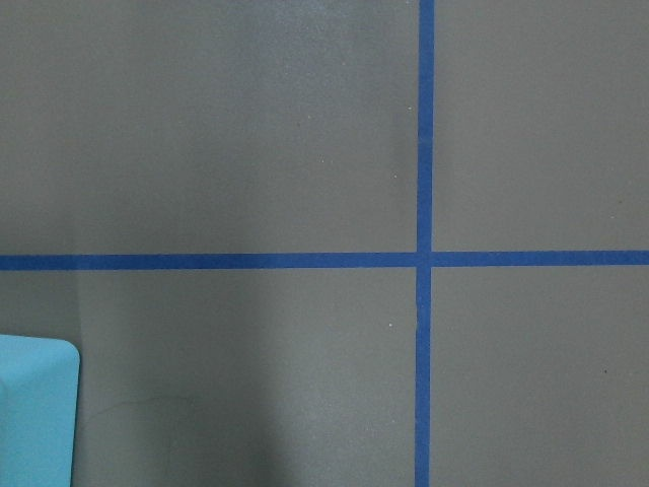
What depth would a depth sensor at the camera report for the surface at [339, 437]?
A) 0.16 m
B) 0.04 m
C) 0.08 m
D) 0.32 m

D)

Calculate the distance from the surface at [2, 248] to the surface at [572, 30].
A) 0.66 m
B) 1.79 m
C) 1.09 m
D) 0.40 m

D)

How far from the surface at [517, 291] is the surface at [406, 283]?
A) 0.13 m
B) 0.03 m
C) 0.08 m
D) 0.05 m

C)

